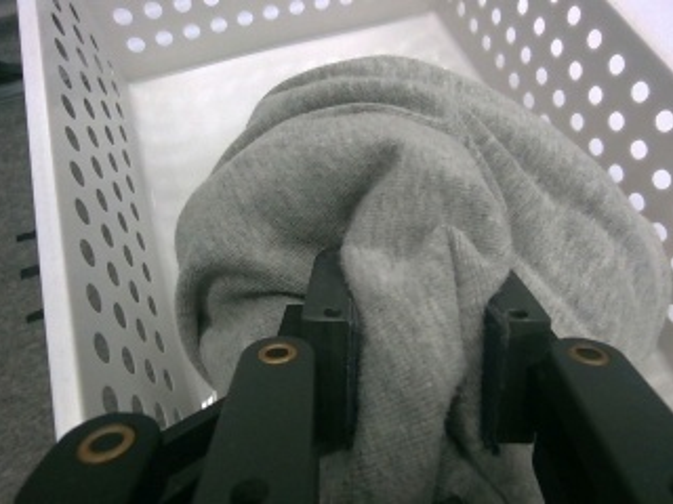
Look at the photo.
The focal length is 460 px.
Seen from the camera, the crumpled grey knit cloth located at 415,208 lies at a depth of 87 millimeters.
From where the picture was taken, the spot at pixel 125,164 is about 210 millimeters away.
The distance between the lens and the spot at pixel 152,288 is 192 millimeters.
